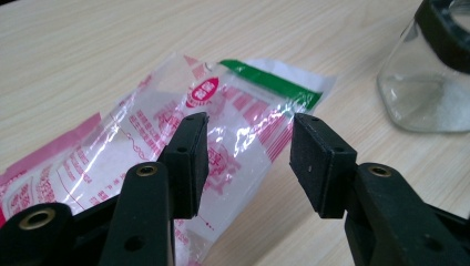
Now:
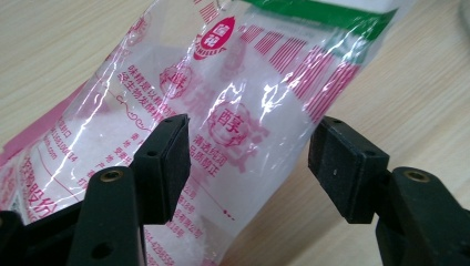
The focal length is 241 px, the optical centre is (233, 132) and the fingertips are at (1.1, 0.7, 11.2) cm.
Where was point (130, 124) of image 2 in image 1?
[134, 155]
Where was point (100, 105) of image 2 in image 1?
[111, 139]
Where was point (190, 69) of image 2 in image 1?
[182, 114]
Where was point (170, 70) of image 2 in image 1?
[167, 113]
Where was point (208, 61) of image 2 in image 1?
[197, 110]
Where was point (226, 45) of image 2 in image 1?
[211, 100]
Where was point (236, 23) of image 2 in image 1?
[219, 83]
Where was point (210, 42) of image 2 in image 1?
[199, 95]
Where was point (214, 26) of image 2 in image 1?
[202, 82]
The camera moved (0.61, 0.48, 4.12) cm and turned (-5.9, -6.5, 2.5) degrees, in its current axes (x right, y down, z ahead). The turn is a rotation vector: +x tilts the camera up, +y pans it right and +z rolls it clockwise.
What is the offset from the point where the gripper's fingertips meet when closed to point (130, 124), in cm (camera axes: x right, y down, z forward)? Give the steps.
In image 1: (134, 155)
Lens distortion: small
Without the rotation = (134, 155) rotated by (5.9, 6.5, -2.5) degrees = (166, 133)
Shift in x = 166 - 130 = 36 px
Pixels from centre = 166 - 233 = -67 px
Depth = (focal length * move right - pixels from centre * move ahead) / shift = (241 * 0.61 - (-67) * 4.12) / 36 = (147.01 - (-276.04)) / 36 = 423.05 / 36 = 11.8 cm
Right of the camera = (x - centre x) * depth / focal length = (130 - 233) * 11.8 / 241 = -5.0 cm
Down from the camera = (y - centre y) * depth / focal length = (124 - 132) * 11.8 / 241 = -0.4 cm
Offset = (right, down, depth) - fingertips = (-5.0, -0.4, 11.8) - (1.1, 0.7, 11.2) = (-6.1, -1.1, 0.6) cm
Between the fingers? no
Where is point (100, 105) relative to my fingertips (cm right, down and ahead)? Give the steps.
In image 1: (111, 139)
Lens distortion: small
Without the rotation = (111, 139) rotated by (5.9, 6.5, -2.5) degrees = (143, 119)
Shift in x = 143 - 100 = 43 px
Pixels from centre = 143 - 233 = -90 px
Depth = (focal length * move right - pixels from centre * move ahead) / shift = (241 * 0.61 - (-90) * 4.12) / 43 = (147.01 - (-370.8)) / 43 = 517.81 / 43 = 12.0 cm
Right of the camera = (x - centre x) * depth / focal length = (100 - 233) * 12.0 / 241 = -6.6 cm
Down from the camera = (y - centre y) * depth / focal length = (105 - 132) * 12.0 / 241 = -1.3 cm
Offset = (right, down, depth) - fingertips = (-6.6, -1.3, 12.0) - (1.1, 0.7, 11.2) = (-7.7, -2.0, 0.8) cm
Between the fingers? no
